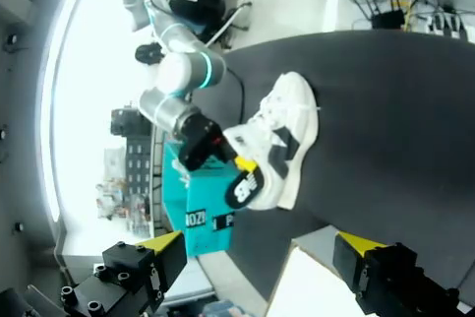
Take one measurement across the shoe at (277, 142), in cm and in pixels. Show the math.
Real size ≈ 21.4 cm
Edges: (263, 98), (296, 197)
Apparent size = √((296 − 263)² + (197 − 98)²) = 104 px
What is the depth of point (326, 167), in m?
0.371
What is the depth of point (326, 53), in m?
0.366
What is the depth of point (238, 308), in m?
2.025
